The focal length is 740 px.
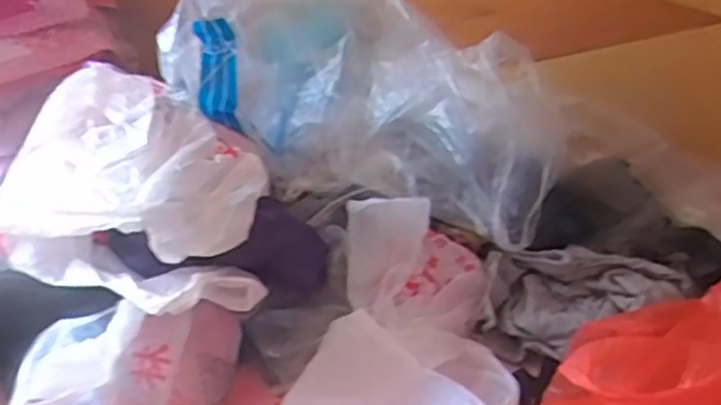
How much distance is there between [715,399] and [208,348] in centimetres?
55.7

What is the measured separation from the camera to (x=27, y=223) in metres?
0.844

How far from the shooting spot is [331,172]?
3.362 ft

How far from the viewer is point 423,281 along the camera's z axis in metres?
0.969

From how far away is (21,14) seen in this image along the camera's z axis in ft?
4.424

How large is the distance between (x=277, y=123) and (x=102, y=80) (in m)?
0.253

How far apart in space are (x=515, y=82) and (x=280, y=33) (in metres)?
0.378

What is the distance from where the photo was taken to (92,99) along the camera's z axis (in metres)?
0.952

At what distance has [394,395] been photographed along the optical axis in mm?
810

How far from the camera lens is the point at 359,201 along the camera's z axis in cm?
95.7

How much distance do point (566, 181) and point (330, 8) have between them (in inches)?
18.60

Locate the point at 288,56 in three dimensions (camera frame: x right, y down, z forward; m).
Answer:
(-0.117, -0.238, 1.186)

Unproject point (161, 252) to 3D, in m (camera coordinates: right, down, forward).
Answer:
(-0.215, 0.054, 0.785)

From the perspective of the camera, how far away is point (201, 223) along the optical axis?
0.836 meters

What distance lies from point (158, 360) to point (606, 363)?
49.1 centimetres

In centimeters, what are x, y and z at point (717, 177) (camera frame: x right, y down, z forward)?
(51.6, -3.7, 108.9)

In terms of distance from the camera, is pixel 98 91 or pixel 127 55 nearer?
pixel 98 91

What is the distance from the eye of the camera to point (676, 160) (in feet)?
3.599

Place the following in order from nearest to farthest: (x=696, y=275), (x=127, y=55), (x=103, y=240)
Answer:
1. (x=103, y=240)
2. (x=696, y=275)
3. (x=127, y=55)

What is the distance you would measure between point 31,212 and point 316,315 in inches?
14.80

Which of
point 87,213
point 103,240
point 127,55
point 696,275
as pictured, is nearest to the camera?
point 87,213

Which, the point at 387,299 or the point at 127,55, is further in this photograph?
the point at 127,55

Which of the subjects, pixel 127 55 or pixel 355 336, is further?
pixel 127 55
